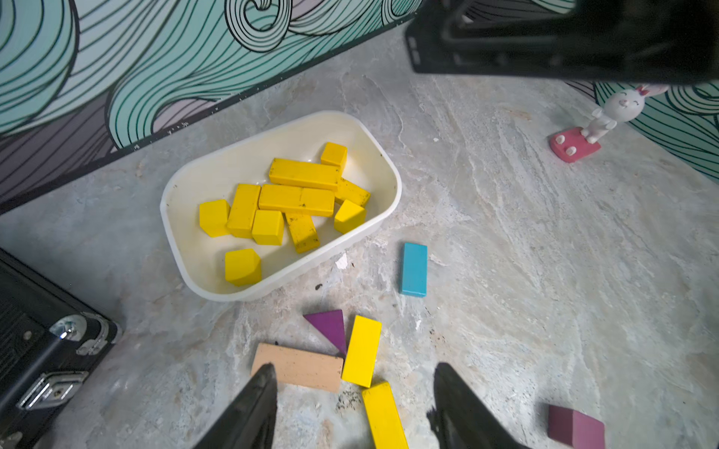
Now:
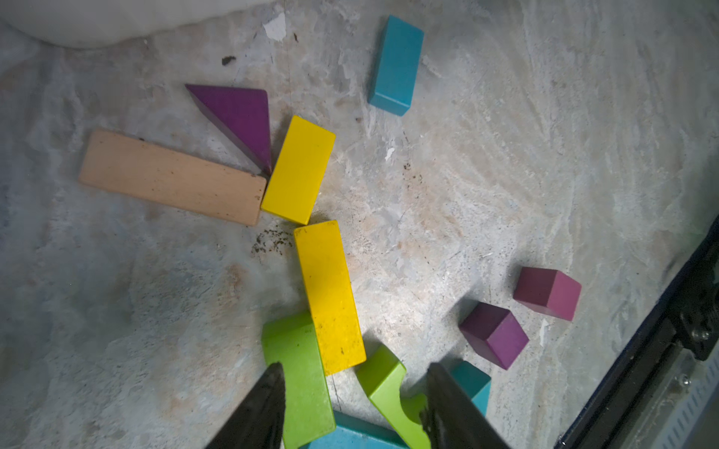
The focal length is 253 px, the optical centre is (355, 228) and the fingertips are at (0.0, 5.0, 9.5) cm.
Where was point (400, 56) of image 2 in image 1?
[415, 261]
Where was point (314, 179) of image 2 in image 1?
[372, 354]
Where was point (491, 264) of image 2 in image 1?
[517, 404]
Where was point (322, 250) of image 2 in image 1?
[381, 405]
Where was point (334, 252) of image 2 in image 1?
[389, 406]
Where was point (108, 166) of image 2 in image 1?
[263, 364]
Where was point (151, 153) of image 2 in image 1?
[284, 353]
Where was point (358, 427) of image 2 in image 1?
out of view
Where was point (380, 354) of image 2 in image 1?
out of view
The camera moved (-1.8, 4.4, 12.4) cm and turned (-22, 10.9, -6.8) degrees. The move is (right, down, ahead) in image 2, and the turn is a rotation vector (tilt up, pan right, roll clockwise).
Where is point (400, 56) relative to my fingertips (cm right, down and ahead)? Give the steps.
In image 1: (415, 261)
Lens distortion: small, but non-square pixels can throw off triangulation
Depth by eye ≈ 18.4 cm
Right of the camera ≈ 3.3 cm
Down from the camera ≈ -11.8 cm
Offset = (right, down, depth) − fingertips = (3.3, -11.8, 18.4) − (0.0, 5.0, 9.5) = (3.3, -16.8, 8.9) cm
Would the fingertips close on that exact spot? no
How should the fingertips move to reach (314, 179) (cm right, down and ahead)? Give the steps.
In image 1: (372, 354)
Lens distortion: small, but non-square pixels can throw off triangulation
Depth by eye ≈ 16.3 cm
Right of the camera ≈ -2.6 cm
Down from the camera ≈ -3.0 cm
Offset = (right, down, depth) − fingertips = (-2.6, -3.0, 16.3) − (0.0, 5.0, 9.5) = (-2.6, -8.0, 6.8) cm
Would the fingertips close on that exact spot? no
